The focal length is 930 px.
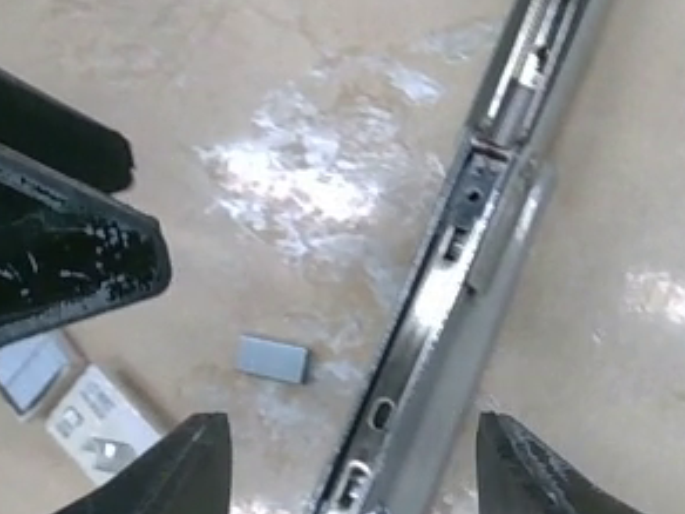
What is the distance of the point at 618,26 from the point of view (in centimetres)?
29.8

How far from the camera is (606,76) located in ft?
0.97

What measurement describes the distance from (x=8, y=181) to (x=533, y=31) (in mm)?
185

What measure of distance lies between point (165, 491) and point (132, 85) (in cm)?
27.9

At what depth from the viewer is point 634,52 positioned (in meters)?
0.29

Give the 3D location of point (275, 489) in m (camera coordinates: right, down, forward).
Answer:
(-0.023, 0.079, 0.311)

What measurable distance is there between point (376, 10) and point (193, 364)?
0.14m

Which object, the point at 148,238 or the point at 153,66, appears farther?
the point at 153,66

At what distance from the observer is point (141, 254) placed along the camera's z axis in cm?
15.2

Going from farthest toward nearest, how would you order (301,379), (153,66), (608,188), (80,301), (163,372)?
(153,66), (163,372), (301,379), (608,188), (80,301)

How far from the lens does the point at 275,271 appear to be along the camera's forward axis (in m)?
0.33

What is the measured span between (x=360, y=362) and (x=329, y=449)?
0.03 m

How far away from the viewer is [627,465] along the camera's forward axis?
0.27 m

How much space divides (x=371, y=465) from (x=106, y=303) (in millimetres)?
141

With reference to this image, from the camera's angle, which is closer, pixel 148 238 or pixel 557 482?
pixel 557 482

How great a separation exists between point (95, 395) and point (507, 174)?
16.1cm

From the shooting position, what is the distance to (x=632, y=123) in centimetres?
29.0

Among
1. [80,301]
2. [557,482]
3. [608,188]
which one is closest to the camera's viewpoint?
[557,482]

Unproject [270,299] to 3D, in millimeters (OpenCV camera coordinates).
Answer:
(-25, 15, 324)

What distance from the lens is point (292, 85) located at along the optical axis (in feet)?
1.10

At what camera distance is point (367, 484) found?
0.27 m

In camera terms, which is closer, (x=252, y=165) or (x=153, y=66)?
(x=252, y=165)

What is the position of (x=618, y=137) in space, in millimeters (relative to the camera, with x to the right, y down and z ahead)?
(87, -37, 291)
